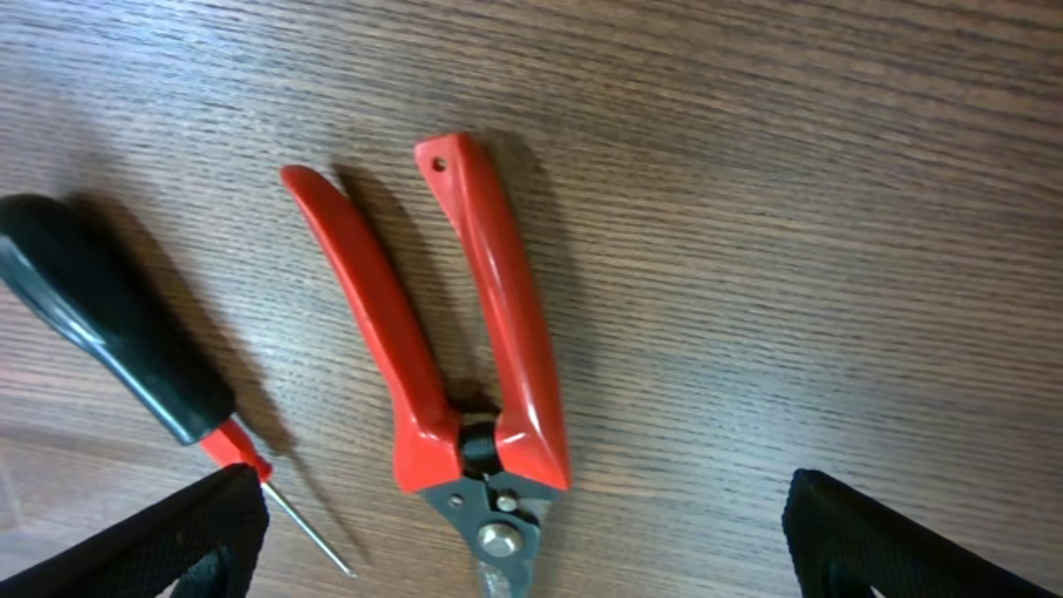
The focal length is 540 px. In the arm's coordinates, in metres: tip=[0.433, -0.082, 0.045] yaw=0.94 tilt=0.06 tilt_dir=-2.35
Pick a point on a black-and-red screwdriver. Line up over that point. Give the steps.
Black-and-red screwdriver: at (68, 271)
Where the gripper would land: (535, 374)
Error right in the image: about -0.118 m
Error up in the image: about 0.022 m
Image right, in the arm's axes = (cos(yaw), sin(yaw)) = (cos(0.94), sin(0.94)) = (0.590, 0.808)
Image up, in the arm's axes = (-sin(yaw), cos(yaw)) = (-0.808, 0.590)
Move = error right * image right + error up * image up = -0.118 * (0.590, 0.808) + 0.022 * (-0.808, 0.590) = (-0.087, -0.082) m
Goal = tip + move = (0.433, -0.082) + (-0.087, -0.082) = (0.346, -0.164) m
Length of the move = sqrt((-0.087)^2 + (-0.082)^2) = 0.120 m
Lined up to begin with (within 0.02 m)? 0.120 >= 0.02, so no
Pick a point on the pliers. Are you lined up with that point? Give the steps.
Pliers: at (489, 470)
Where the gripper would land: (535, 374)
Error right in the image: about -0.013 m
Error up in the image: about -0.037 m
Image right, in the arm's axes = (cos(yaw), sin(yaw)) = (cos(0.94), sin(0.94)) = (0.590, 0.808)
Image up, in the arm's axes = (-sin(yaw), cos(yaw)) = (-0.808, 0.590)
Move = error right * image right + error up * image up = -0.013 * (0.590, 0.808) + (-0.037) * (-0.808, 0.590) = (0.022, -0.032) m
Goal = tip + move = (0.433, -0.082) + (0.022, -0.032) = (0.455, -0.114) m
Length of the move = sqrt(0.022^2 + (-0.032)^2) = 0.039 m
Lined up (within 0.02 m)? 0.039 >= 0.02, so no
